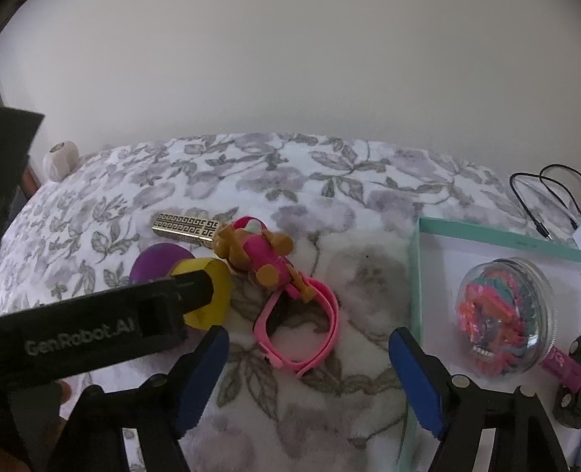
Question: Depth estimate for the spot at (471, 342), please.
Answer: 11.5 centimetres.

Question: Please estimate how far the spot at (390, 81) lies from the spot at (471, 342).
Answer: 31.5 centimetres.

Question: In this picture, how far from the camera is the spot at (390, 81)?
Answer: 27.4 centimetres.

